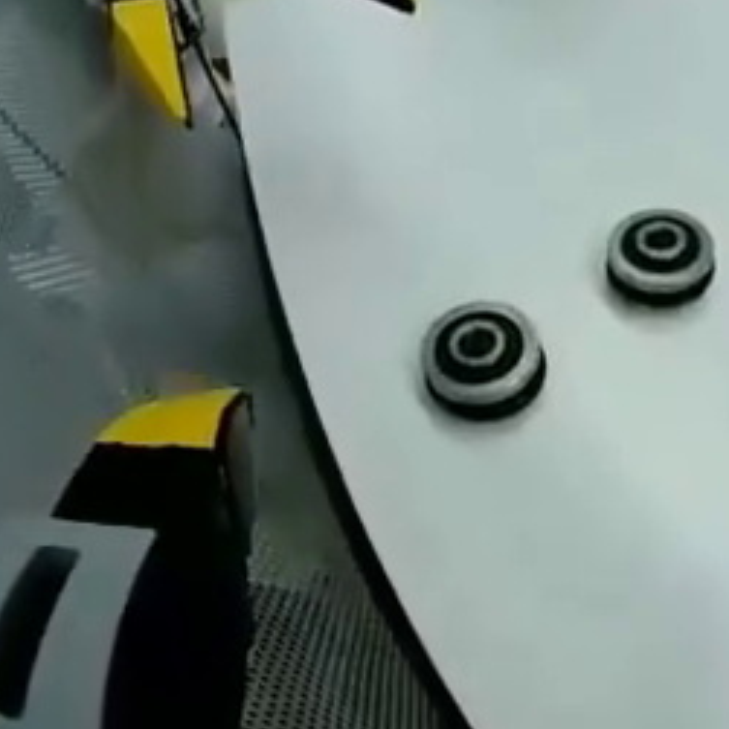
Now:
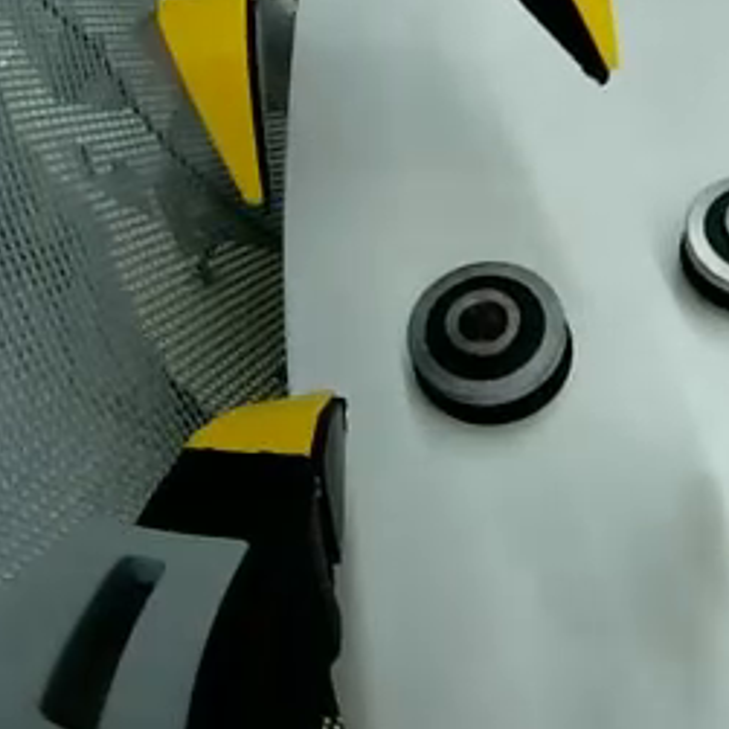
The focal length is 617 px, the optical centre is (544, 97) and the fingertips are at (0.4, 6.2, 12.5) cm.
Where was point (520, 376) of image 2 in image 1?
[510, 378]
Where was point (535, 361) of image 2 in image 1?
[520, 366]
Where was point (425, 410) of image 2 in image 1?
[437, 414]
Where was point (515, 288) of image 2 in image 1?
[497, 318]
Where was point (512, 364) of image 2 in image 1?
[503, 370]
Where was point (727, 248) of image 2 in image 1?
[641, 261]
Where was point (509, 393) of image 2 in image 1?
[503, 392]
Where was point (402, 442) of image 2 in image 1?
[425, 446]
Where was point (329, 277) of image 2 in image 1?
[334, 334]
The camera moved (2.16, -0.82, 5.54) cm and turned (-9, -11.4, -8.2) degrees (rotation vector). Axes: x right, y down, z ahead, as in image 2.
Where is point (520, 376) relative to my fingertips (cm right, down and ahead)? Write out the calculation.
In image 1: (510, 378)
Lens distortion: large, but it mostly cancels out here
With the camera's turn undone = (510, 378) rotated by (9, 11.4, 8.2) degrees = (601, 270)
Parallax in y = 270 − 376 = -106 px
Pixels from centre = 270 − 97 = 173 px
Depth = (focal length × move down − pixels from centre × move ahead) / parallax = (617 × (-0.82) − 173 × 5.54) / (-106) = (-505.94 − 958.42) / (-106) = -1464.36 / (-106) = 13.8 cm
Right of the camera ≈ -0.6 cm
Down from the camera ≈ 6.7 cm
From the fingertips = (right, down, depth) − fingertips = (-0.6, 6.7, 13.8) − (0.4, 6.2, 12.5) = (-1.0, 0.5, 1.3) cm
Is that point where the fingertips would close? maybe
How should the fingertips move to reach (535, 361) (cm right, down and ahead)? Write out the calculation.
In image 1: (520, 366)
Lens distortion: large, but it mostly cancels out here
With the camera's turn undone = (520, 366) rotated by (9, 11.4, 8.2) degrees = (612, 261)
Parallax in y = 261 − 361 = -100 px
Pixels from centre = 261 − 97 = 164 px
Depth = (focal length × move down − pixels from centre × move ahead) / parallax = (617 × (-0.82) − 164 × 5.54) / (-100) = (-505.94 − 908.56) / (-100) = -1414.5 / (-100) = 14.1 cm
Right of the camera ≈ -0.2 cm
Down from the camera ≈ 6.5 cm
From the fingertips = (right, down, depth) − fingertips = (-0.2, 6.5, 14.1) − (0.4, 6.2, 12.5) = (-0.6, 0.3, 1.6) cm
Is that point where the fingertips would close? no
